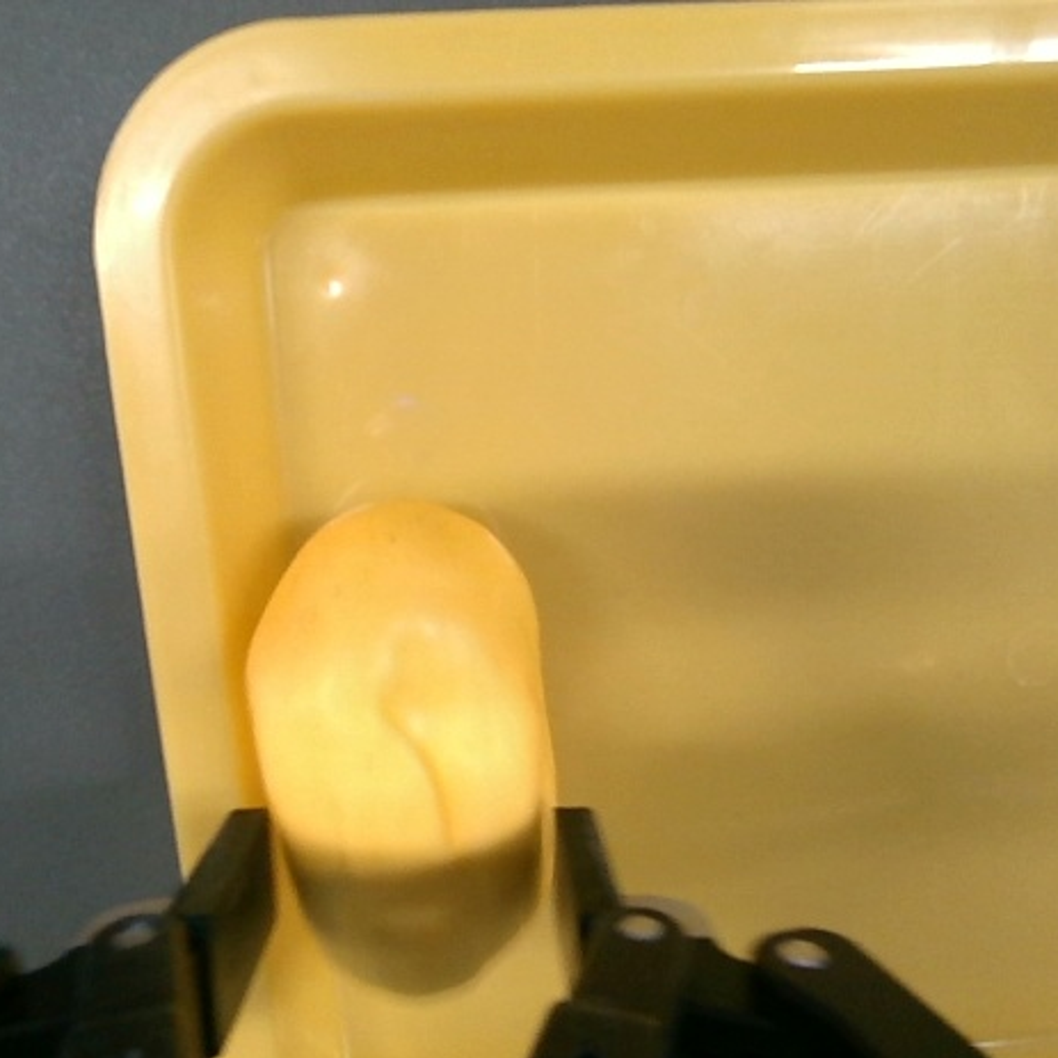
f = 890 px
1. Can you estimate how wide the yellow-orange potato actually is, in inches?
About 2.1 in.
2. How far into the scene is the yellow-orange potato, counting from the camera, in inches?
About 5.8 in.
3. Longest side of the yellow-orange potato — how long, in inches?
About 3.5 in.
